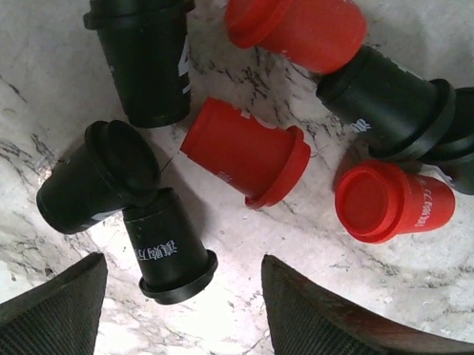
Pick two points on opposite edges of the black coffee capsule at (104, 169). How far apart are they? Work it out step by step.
Actual size ~ 4.8 cm
Endpoints: (36, 198), (151, 150)
Size in pixels = sqrt((151 - 36)**2 + (198 - 150)**2) = 125 px
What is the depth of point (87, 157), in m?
0.129
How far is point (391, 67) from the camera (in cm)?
13.2
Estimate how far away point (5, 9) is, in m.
0.132
